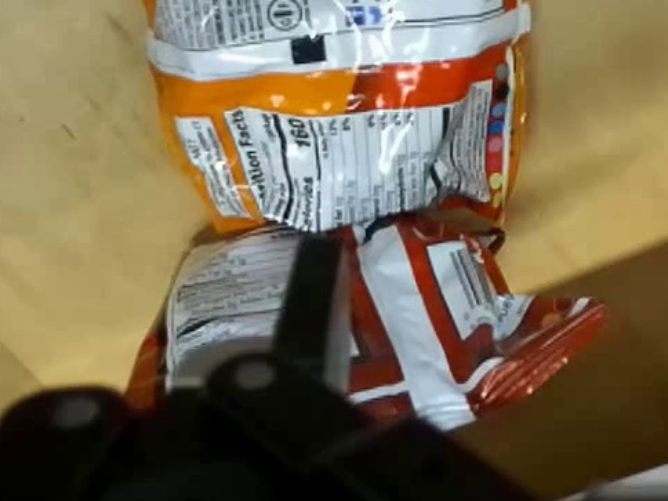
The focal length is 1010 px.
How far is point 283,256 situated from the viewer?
0.313 m

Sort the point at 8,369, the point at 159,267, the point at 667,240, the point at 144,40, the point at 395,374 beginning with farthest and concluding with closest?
1. the point at 8,369
2. the point at 159,267
3. the point at 667,240
4. the point at 144,40
5. the point at 395,374

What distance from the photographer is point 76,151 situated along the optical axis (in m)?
0.358

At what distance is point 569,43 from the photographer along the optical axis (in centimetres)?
31.1

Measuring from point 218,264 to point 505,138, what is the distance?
9.8cm

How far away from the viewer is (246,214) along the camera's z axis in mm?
320

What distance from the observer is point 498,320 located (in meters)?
0.275

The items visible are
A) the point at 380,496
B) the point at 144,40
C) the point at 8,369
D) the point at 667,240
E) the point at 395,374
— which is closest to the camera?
the point at 380,496

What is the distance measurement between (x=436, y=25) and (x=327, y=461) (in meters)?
0.201

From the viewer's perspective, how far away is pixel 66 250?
1.264 ft

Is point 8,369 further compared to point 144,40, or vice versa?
point 8,369

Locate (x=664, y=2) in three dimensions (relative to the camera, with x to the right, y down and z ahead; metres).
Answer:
(0.102, -0.077, 0.299)

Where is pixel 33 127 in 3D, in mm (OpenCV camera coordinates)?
(-102, -43, 354)

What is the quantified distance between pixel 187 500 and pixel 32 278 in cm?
30.0

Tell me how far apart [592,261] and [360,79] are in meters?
0.128

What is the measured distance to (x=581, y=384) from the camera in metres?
0.396

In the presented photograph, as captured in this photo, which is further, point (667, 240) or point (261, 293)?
point (667, 240)

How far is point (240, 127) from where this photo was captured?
0.991 feet

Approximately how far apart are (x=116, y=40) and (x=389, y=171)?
103mm

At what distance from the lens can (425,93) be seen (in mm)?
286

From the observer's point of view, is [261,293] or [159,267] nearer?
[261,293]

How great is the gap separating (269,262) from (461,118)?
73mm

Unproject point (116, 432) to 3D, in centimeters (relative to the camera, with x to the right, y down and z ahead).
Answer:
(-2.2, 1.8, 10.8)
